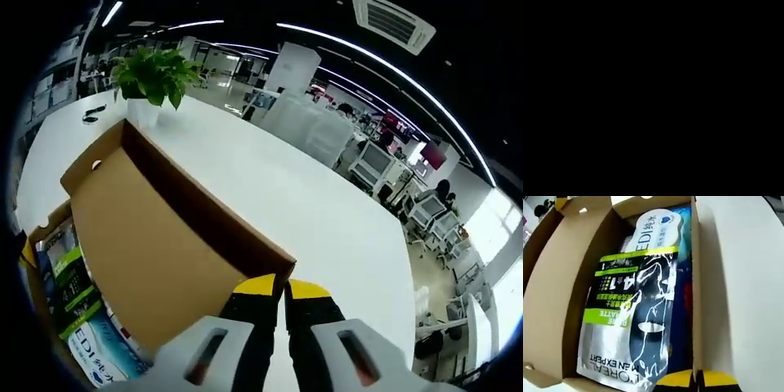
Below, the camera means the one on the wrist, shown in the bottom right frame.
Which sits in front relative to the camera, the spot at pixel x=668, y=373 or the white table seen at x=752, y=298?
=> The spot at pixel x=668, y=373 is the nearer one.
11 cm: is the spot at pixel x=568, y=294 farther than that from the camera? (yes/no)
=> yes
